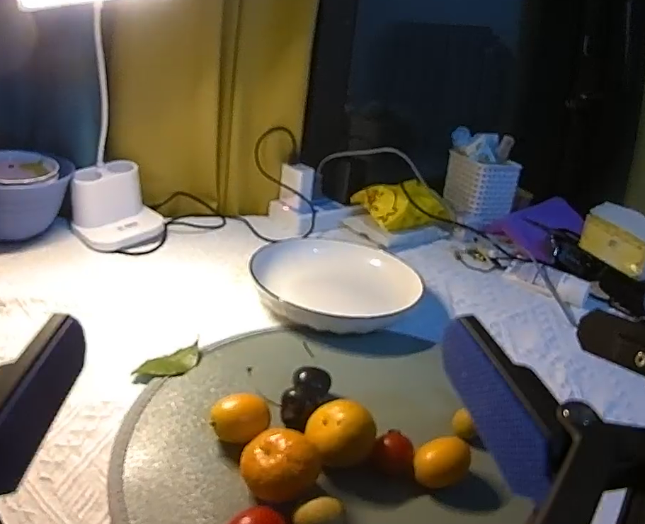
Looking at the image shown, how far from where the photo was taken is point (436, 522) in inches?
8.83

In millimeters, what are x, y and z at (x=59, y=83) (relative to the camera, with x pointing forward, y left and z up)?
(416, 311, 207)

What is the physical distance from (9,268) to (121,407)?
0.229 metres

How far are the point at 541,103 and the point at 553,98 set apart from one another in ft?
0.177

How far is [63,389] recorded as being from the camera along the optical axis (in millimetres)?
88

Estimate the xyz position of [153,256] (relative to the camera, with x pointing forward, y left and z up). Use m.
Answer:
(0.465, 0.189, 0.003)

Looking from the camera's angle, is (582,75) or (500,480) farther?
(582,75)

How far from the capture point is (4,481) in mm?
60

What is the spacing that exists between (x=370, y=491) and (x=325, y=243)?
319 mm

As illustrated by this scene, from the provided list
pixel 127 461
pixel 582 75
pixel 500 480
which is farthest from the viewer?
pixel 582 75

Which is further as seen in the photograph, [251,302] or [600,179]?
[600,179]

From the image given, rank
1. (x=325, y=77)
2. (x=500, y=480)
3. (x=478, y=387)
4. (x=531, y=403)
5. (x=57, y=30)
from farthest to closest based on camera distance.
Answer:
(x=325, y=77)
(x=57, y=30)
(x=500, y=480)
(x=478, y=387)
(x=531, y=403)

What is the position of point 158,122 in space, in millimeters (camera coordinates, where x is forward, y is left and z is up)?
(498, 206, 173)

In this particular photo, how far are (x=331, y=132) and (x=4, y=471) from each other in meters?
0.678

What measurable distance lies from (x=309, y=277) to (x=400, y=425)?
215mm

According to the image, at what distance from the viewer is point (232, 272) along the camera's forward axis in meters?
0.470

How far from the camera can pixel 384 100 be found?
2.400ft

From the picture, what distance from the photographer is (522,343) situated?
16.42 inches

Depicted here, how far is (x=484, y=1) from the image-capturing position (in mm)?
773

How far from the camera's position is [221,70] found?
50.5cm

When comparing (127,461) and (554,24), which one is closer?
(127,461)

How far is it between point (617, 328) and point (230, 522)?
0.641 feet

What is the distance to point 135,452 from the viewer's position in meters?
0.232
